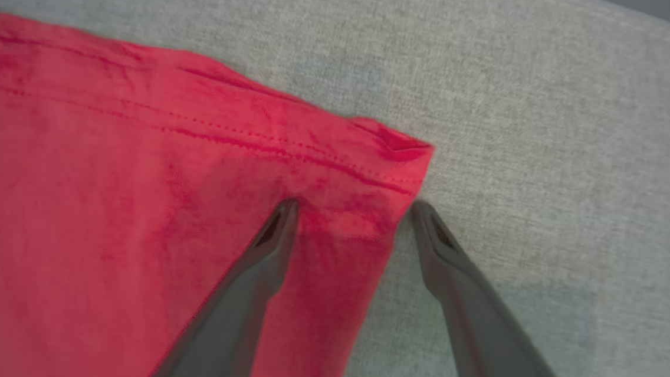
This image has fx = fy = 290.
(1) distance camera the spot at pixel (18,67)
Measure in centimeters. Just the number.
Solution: 11.6
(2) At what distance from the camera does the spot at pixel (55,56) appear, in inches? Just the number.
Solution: 4.6
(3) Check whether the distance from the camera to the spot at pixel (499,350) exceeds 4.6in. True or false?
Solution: false
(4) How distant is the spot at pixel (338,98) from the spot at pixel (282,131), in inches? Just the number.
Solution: 1.0
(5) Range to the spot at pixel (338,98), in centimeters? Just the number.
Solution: 11.3
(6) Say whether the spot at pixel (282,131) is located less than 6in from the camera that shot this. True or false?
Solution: true
